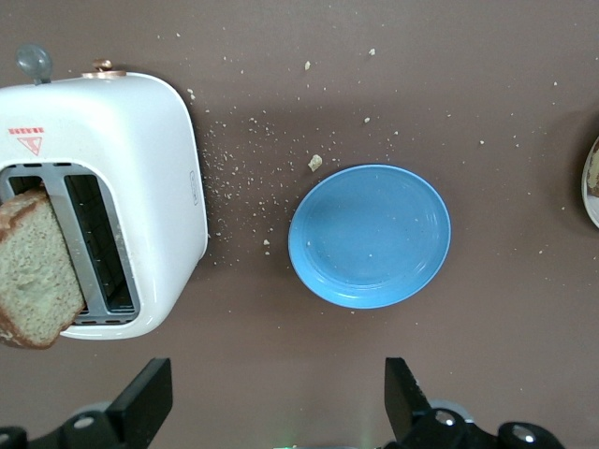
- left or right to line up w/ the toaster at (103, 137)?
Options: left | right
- left
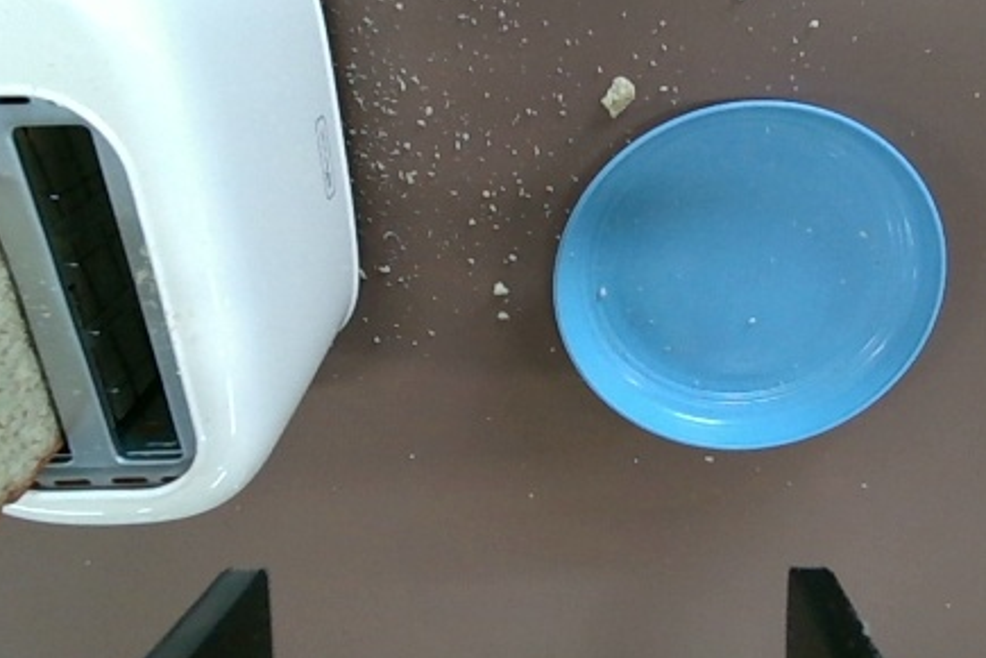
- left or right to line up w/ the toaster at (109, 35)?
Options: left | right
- left
